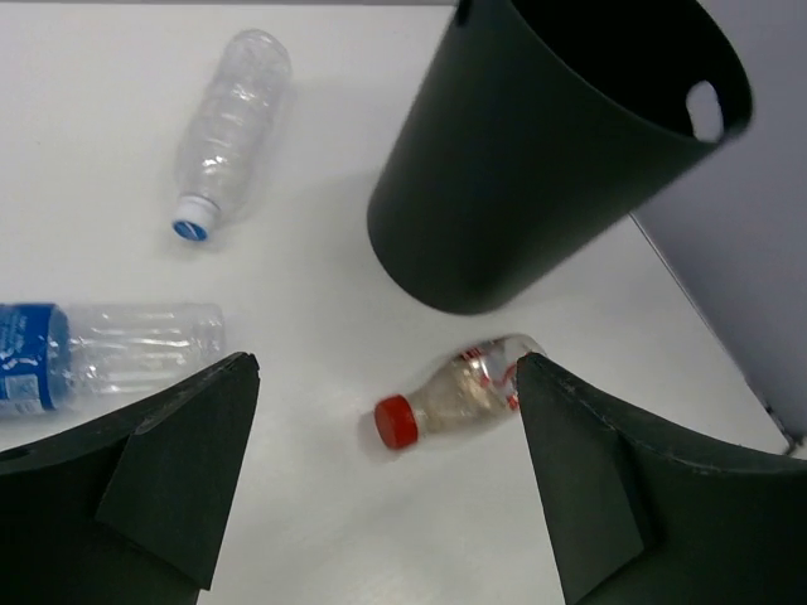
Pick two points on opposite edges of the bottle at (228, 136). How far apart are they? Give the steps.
True span ≈ 5.8 cm
Opposite edges: (191, 122), (261, 149)
Span in pixels = √((261 - 191)² + (149 - 122)²) = 75 px
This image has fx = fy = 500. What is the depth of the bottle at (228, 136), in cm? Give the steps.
Distance = focal length × true span / span in pixels = 500 × 5.8 / 75 = 38.7 cm
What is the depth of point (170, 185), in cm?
40.5
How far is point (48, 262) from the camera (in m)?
0.345
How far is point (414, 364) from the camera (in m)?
0.420
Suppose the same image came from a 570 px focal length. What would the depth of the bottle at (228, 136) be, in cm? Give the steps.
Distance = focal length × true span / span in pixels = 570 × 5.8 / 75 = 44.1 cm
